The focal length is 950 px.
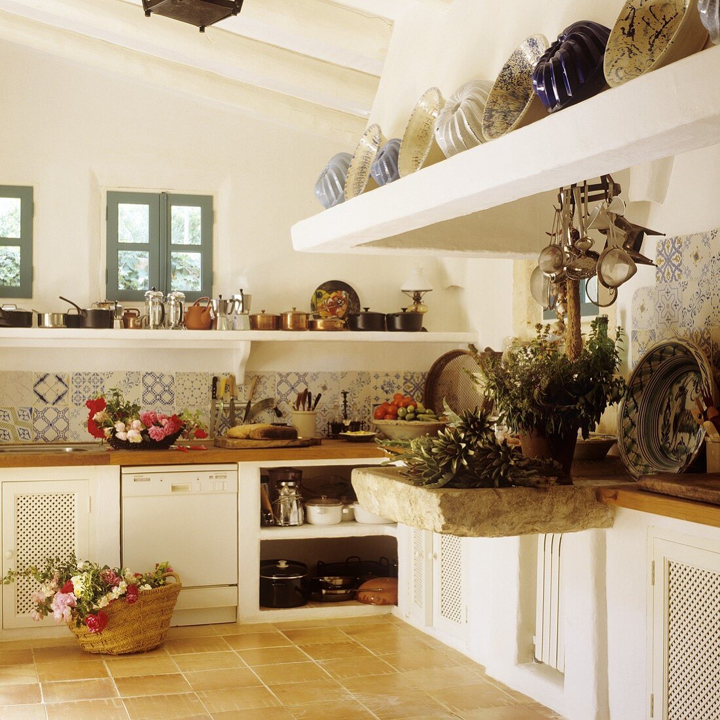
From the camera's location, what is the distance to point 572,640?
3.97 m

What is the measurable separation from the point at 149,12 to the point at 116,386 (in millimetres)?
3420

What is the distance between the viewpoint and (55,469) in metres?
5.38

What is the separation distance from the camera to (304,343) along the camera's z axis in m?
6.63

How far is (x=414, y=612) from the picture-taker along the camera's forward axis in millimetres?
5621

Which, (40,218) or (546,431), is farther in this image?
(40,218)

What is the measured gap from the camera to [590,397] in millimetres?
3662

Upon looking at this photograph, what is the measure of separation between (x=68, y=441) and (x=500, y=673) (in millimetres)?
3167

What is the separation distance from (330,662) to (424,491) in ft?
6.63

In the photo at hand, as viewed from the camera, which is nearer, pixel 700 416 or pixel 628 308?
pixel 700 416

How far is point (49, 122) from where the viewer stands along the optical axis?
6.21 m

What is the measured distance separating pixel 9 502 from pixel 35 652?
83 cm

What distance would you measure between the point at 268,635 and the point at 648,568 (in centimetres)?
261

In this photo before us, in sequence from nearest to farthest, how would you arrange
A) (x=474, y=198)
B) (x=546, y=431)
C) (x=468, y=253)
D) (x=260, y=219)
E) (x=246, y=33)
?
(x=474, y=198)
(x=546, y=431)
(x=468, y=253)
(x=246, y=33)
(x=260, y=219)

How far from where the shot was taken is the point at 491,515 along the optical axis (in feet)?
10.7

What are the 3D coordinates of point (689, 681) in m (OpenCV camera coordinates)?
(1.16, 1.13, 3.33)

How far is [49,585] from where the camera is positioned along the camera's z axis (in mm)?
5098

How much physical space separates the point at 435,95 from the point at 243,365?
9.95 feet

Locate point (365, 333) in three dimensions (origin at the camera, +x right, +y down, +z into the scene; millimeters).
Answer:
(37, -179, 6344)

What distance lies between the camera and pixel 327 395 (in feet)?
21.9

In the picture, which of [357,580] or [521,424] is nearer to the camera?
[521,424]

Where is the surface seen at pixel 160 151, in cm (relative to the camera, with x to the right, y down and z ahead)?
(-134, -141, 639)

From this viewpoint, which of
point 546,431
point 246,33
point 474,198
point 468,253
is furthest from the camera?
point 246,33
